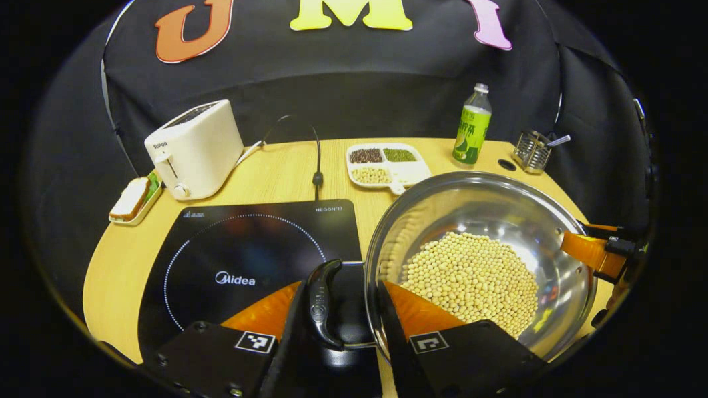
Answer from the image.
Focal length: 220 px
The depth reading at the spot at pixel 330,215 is 252 millimeters.
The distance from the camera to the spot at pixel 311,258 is 200 millimeters.
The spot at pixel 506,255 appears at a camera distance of 209 millimeters.
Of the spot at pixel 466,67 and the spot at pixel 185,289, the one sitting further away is the spot at pixel 466,67.
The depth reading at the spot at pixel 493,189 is 225 millimeters.
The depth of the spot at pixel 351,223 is 242 millimeters.
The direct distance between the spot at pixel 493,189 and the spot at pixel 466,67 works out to 519 millimeters.
